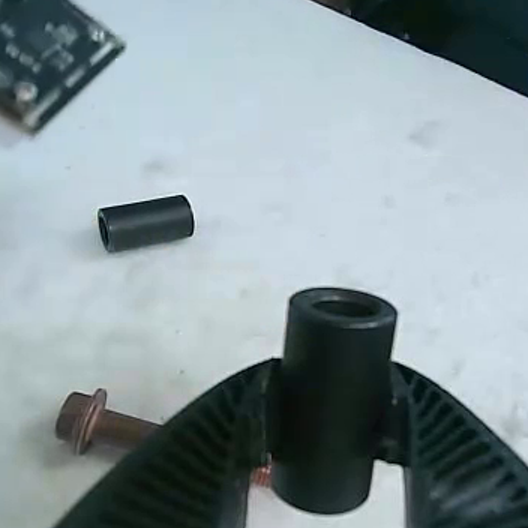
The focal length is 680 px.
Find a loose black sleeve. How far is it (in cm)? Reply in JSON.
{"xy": [144, 224], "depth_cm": 26.1}
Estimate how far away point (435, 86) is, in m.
0.417
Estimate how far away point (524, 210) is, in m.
0.345
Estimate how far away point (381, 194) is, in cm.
33.1
